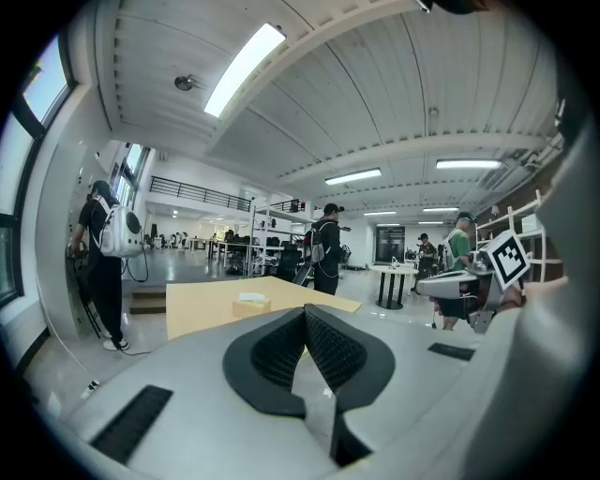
### How far back from the lens is the spot at pixel column 368, row 165?
2.57 m

### Given the spot at pixel column 417, row 208 and the spot at pixel column 340, row 142, return the one farther from the camera.
The spot at pixel column 417, row 208

### What's the depth to the spot at pixel column 324, row 170?
2.66 m

### Could you estimate how far the spot at pixel column 396, row 228 is from the camera?
5.32 m

### I want the one farther from the camera, the spot at pixel column 361, row 209 or the spot at pixel column 372, row 294.
The spot at pixel column 361, row 209

